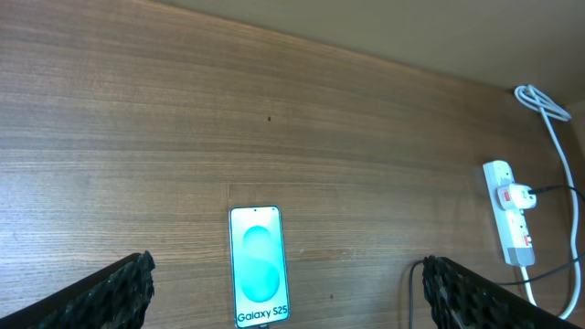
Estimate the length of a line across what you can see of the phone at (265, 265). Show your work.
Actual size ≈ 6.9 cm
Endpoints: (232, 268), (285, 264)
Size in pixels = sqrt((285 - 232)^2 + (268 - 264)^2) = 53 px
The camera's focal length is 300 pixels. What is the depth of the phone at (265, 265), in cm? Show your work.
Distance from the camera = focal length * actual size / size in pixels = 300 * 6.9 / 53 = 39.1 cm
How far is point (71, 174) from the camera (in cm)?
33.8
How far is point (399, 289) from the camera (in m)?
0.452
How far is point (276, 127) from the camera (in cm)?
45.9
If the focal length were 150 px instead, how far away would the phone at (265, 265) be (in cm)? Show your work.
Distance from the camera = focal length * actual size / size in pixels = 150 * 6.9 / 53 = 19.5 cm
